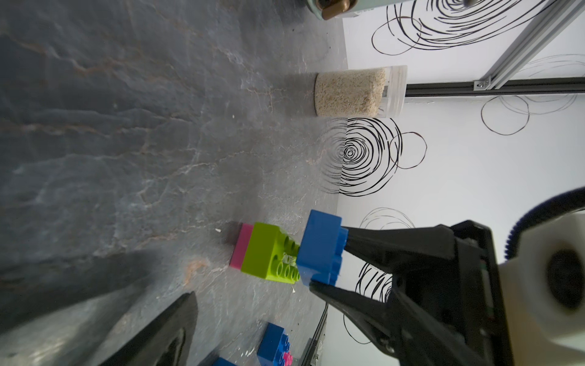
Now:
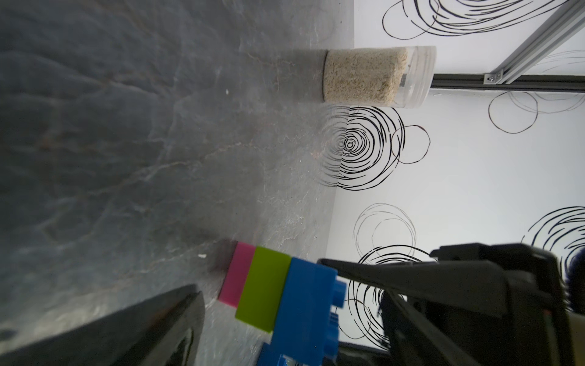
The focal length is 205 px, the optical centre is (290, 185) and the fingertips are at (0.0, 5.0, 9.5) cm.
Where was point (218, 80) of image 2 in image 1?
[227, 109]
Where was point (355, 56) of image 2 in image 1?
[340, 77]
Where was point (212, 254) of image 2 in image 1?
[225, 231]
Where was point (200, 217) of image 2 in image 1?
[216, 202]
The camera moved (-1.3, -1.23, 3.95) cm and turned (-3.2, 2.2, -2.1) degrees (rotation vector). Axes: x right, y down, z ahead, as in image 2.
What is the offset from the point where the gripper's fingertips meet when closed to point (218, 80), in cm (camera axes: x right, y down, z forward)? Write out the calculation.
Same point in image 1: (227, 109)
Lens distortion: small, but non-square pixels can throw off triangulation
Depth ≈ 8.8 cm
Right of the camera ≈ -3.1 cm
Down from the camera ≈ -4.2 cm
Offset = (right, down, depth) − fingertips = (-3.1, -4.2, 8.8) − (0.0, 5.0, 9.5) = (-3.1, -9.2, -0.7) cm
Would the fingertips close on that exact spot? no
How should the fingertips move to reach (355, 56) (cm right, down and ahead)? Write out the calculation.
Same point in image 1: (340, 77)
Lens distortion: small
Corrected for the turn = (340, 77) rotated by (3.2, -2.2, 2.1) degrees = (337, 65)
Disparity in x = 337 − 355 = -18 px
Pixels from centre = 337 − 290 = 47 px
Depth = (focal length × move right − pixels from centre × move ahead) / disparity = (205 × (-1.3) − 47 × 3.95) / (-18) = (-266.5 − 185.65) / (-18) = -452.15 / (-18) = 25.1 cm
Right of the camera ≈ 7.9 cm
Down from the camera ≈ -14.8 cm
Offset = (right, down, depth) − fingertips = (7.9, -14.8, 25.1) − (0.0, 5.0, 9.5) = (7.9, -19.8, 15.6) cm
Would the fingertips close on that exact spot? no
